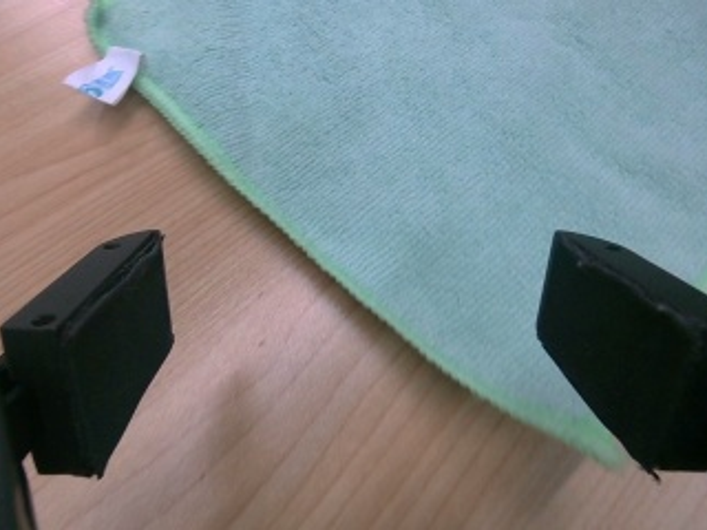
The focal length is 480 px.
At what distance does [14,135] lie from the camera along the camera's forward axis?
168mm

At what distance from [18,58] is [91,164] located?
2.62 inches

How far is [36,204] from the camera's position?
157 mm

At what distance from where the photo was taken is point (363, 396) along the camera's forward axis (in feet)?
0.458

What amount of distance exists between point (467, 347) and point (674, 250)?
0.083 meters

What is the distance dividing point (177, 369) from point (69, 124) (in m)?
0.106

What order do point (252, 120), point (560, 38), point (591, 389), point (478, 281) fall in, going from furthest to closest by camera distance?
point (560, 38) > point (252, 120) > point (478, 281) > point (591, 389)

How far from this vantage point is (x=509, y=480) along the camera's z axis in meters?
0.133

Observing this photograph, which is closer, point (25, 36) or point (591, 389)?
point (591, 389)

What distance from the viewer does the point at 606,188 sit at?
178mm

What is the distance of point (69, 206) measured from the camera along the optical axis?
0.518ft

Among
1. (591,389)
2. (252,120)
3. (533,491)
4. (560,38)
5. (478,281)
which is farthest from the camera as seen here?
(560,38)

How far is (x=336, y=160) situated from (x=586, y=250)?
10.2cm

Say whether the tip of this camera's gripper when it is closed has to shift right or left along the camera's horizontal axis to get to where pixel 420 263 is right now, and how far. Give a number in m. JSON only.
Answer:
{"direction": "right", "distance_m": 0.019}

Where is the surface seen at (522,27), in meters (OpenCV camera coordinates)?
(0.073, -0.103, 0.212)

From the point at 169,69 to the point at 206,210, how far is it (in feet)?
0.227

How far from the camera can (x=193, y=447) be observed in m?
0.130

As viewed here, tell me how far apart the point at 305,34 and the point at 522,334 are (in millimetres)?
148

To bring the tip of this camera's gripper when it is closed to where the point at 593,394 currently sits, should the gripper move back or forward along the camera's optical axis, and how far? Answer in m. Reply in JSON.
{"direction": "back", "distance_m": 0.021}

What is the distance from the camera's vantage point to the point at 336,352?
145 millimetres

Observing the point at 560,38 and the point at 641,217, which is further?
the point at 560,38

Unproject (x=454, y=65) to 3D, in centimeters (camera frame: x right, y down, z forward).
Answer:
(4.1, -8.2, 19.9)

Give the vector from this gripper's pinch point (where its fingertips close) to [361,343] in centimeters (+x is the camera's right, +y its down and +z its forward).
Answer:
(-0.1, 1.7, 3.4)

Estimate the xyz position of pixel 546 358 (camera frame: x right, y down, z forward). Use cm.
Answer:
(5.8, 2.8, 14.9)

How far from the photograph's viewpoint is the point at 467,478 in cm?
13.3

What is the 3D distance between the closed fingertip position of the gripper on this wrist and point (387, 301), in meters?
0.041

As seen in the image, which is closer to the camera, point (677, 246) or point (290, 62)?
point (677, 246)
